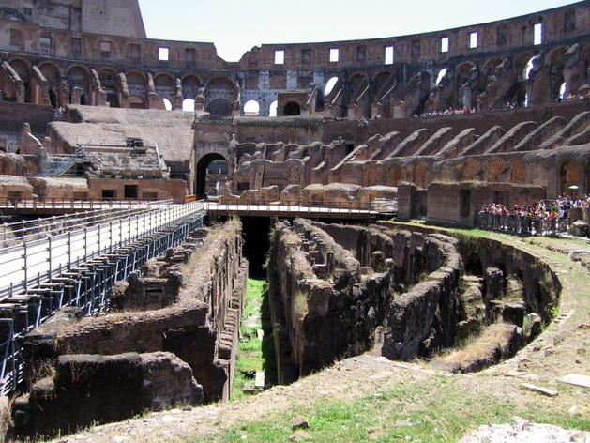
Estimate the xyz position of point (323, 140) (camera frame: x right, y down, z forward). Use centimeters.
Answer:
(222, -640, 4969)

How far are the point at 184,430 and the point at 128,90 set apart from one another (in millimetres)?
54825

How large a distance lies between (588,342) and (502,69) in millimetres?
42387

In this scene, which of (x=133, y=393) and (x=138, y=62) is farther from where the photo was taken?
(x=138, y=62)

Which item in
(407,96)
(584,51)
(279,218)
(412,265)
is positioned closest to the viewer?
(412,265)

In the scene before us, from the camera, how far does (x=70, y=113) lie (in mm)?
49107

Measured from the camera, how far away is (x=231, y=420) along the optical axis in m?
5.68

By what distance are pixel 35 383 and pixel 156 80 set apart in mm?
55095

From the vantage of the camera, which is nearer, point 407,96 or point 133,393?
point 133,393

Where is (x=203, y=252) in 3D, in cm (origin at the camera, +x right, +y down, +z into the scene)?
(-216, 71, 1478)

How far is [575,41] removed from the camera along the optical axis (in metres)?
44.4

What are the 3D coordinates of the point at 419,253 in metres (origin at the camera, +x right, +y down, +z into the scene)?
(3.89, 1.01, 19.64)

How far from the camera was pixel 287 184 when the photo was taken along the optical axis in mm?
44407

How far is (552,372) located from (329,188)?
30993 millimetres

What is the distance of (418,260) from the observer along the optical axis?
1959cm

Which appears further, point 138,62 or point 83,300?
point 138,62

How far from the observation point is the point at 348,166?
41.9 metres

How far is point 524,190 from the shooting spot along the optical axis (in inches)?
961

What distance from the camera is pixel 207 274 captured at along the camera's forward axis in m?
10.6

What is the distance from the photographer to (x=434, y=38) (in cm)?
5408

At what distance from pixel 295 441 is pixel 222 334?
7.30 meters

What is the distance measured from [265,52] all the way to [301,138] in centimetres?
1295

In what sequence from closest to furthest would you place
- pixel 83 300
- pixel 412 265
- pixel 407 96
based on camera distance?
pixel 83 300 < pixel 412 265 < pixel 407 96
